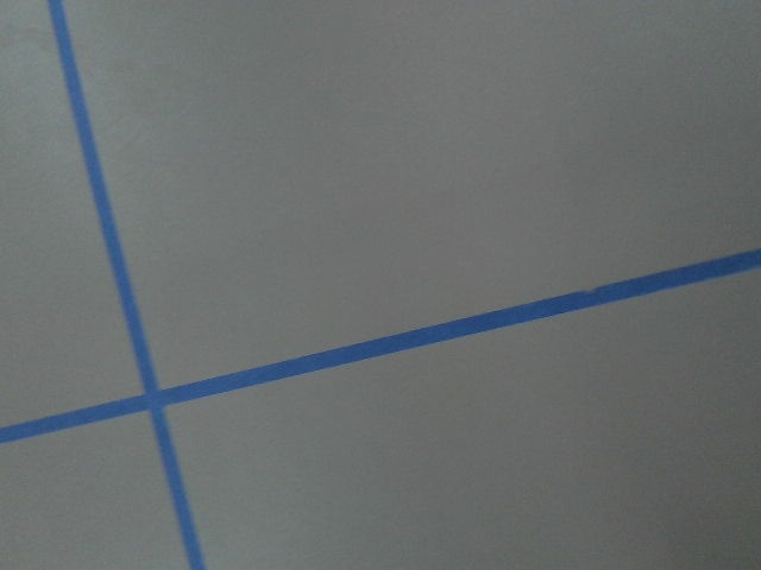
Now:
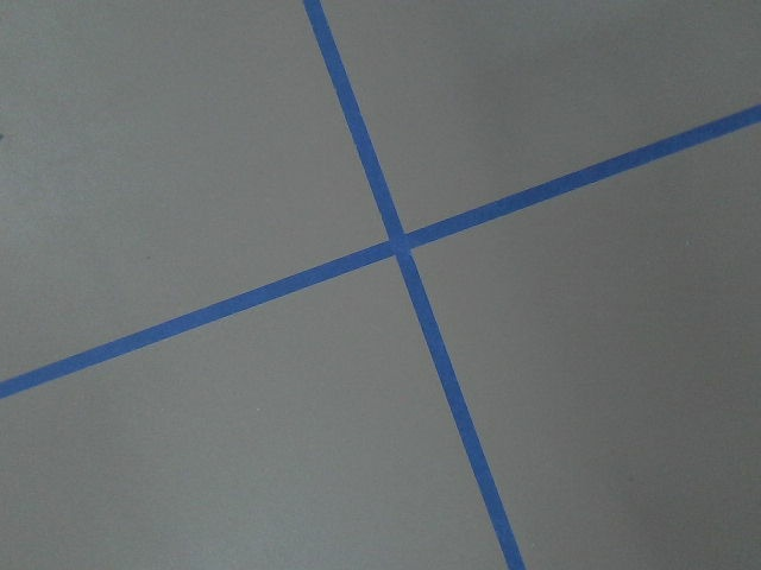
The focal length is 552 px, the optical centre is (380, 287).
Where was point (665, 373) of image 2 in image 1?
out of view
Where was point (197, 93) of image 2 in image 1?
out of view
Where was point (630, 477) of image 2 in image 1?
out of view
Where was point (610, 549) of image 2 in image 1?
out of view
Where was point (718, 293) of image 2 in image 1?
[408, 518]
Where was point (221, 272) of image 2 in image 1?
out of view
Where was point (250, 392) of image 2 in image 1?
out of view
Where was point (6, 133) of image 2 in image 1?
out of view
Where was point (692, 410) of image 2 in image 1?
out of view
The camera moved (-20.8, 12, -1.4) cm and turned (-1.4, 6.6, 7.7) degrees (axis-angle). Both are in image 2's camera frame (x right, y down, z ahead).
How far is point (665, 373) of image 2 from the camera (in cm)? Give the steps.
In image 1: out of view, so can't triangulate
Depth by eye ≈ 33.6 cm
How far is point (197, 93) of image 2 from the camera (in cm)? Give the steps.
In image 1: out of view, so can't triangulate
Depth by eye ≈ 34.0 cm
